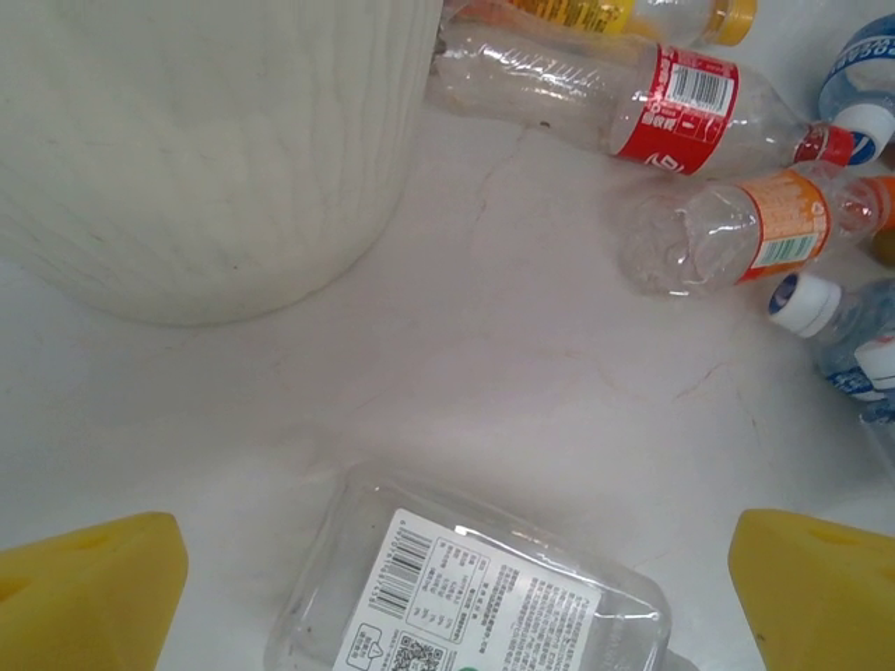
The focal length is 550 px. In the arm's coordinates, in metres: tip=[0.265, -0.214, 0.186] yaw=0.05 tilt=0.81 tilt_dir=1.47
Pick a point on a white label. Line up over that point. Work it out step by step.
White label: pixel (452, 601)
Where the gripper would land: (407, 538)
Gap right in the image ≈ 0.017 m
Gap up in the image ≈ -0.022 m
Image right, in the arm's axes = (cos(yaw), sin(yaw)) = (cos(0.05), sin(0.05)) = (0.999, 0.050)
Image up, in the arm's axes = (-sin(yaw), cos(yaw)) = (-0.050, 0.999)
Move = gap right × image right + gap up × image up = 0.017 × (0.999, 0.050) + (-0.022) × (-0.050, 0.999) = (0.018, -0.021) m
Goal = tip + move = (0.265, -0.214) + (0.018, -0.021) = (0.283, -0.235) m
Distance to move = √(0.018² + (-0.021)²) = 0.028 m
Lined up to begin with (within 0.02 m)? 0.028 ≥ 0.02, so no
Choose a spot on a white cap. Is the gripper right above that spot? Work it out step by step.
White cap: pixel (803, 306)
Where the gripper would land: (407, 538)
Gap right in the image ≈ 0.201 m
Gap up in the image ≈ 0.110 m
Image right, in the arm's axes = (cos(yaw), sin(yaw)) = (cos(0.05), sin(0.05)) = (0.999, 0.050)
Image up, in the arm's axes = (-sin(yaw), cos(yaw)) = (-0.050, 0.999)
Move = gap right × image right + gap up × image up = 0.201 × (0.999, 0.050) + 0.110 × (-0.050, 0.999) = (0.195, 0.120) m
Goal = tip + move = (0.265, -0.214) + (0.195, 0.120) = (0.460, -0.094) m
Distance to move = √(0.195² + 0.120²) = 0.229 m
Lined up (within 0.02 m)? 0.229 ≥ 0.02, so no
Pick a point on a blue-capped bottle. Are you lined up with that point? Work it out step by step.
Blue-capped bottle: pixel (859, 87)
Where the gripper would land: (407, 538)
Gap right in the image ≈ 0.263 m
Gap up in the image ≈ 0.250 m
Image right, in the arm's axes = (cos(yaw), sin(yaw)) = (cos(0.05), sin(0.05)) = (0.999, 0.050)
Image up, in the arm's axes = (-sin(yaw), cos(yaw)) = (-0.050, 0.999)
Move = gap right × image right + gap up × image up = 0.263 × (0.999, 0.050) + 0.250 × (-0.050, 0.999) = (0.250, 0.263) m
Goal = tip + move = (0.265, -0.214) + (0.250, 0.263) = (0.515, 0.049) m
Distance to move = √(0.250² + 0.263²) = 0.363 m
Lined up (within 0.02 m)? 0.363 ≥ 0.02, so no
